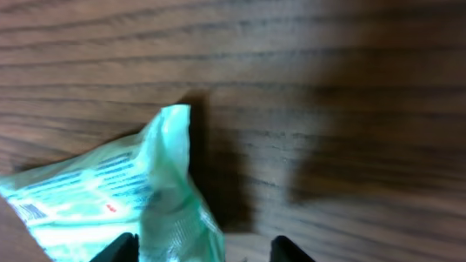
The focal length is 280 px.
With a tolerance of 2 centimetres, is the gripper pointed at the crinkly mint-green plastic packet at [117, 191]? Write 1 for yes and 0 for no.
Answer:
0
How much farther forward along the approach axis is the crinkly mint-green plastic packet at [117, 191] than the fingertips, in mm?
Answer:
17 millimetres.
